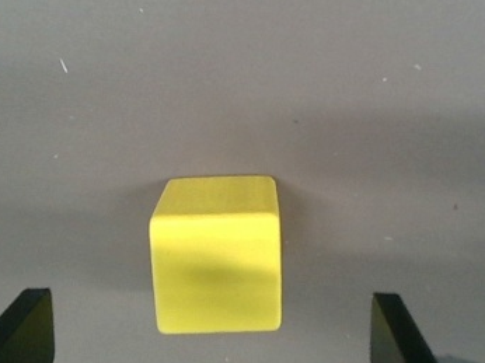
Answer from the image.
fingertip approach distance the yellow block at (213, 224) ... 0.04 metres
